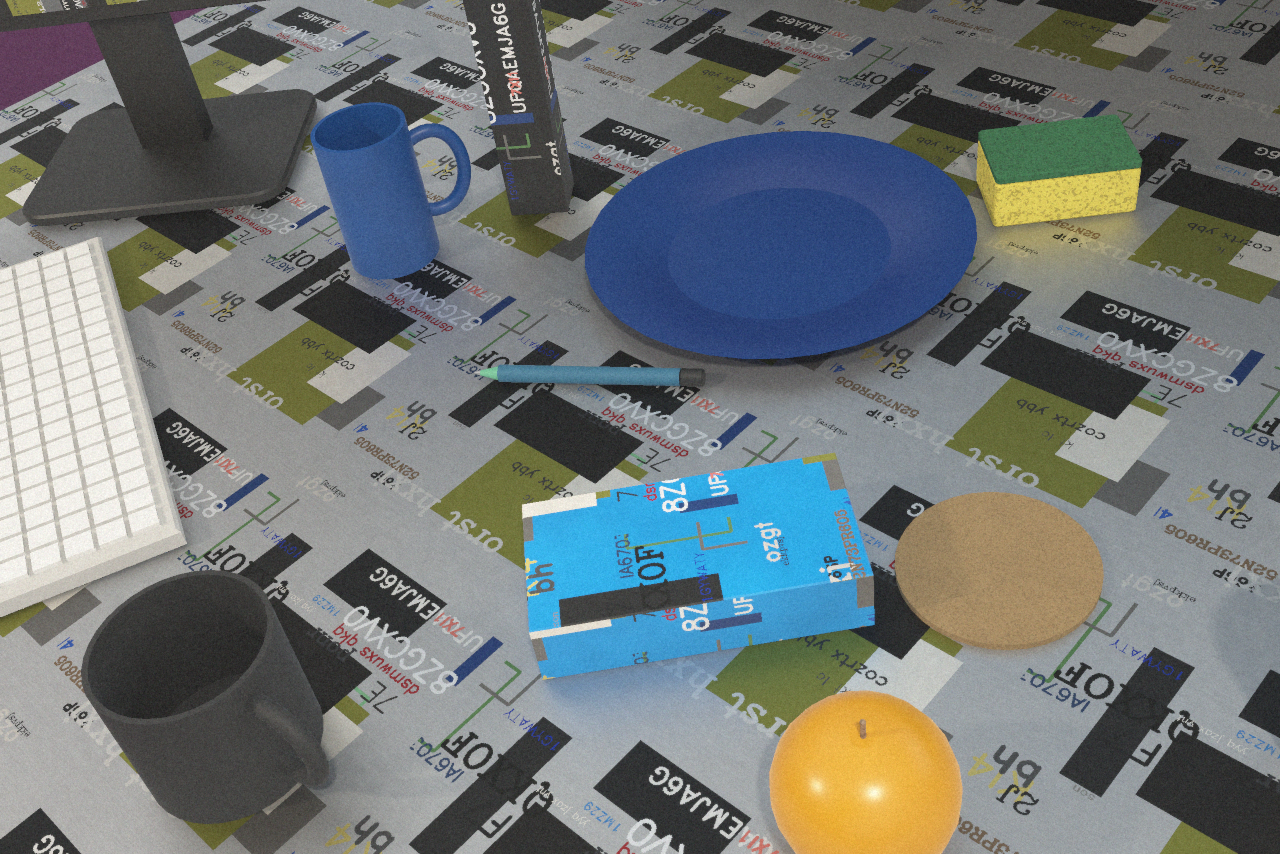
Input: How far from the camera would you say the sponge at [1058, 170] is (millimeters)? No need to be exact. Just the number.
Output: 889
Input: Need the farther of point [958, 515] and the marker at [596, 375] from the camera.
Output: marker at [596, 375]
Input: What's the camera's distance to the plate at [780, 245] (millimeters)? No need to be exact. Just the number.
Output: 929
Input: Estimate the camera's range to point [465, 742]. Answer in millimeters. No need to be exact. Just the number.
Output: 665
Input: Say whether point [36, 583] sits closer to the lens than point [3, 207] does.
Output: Yes.
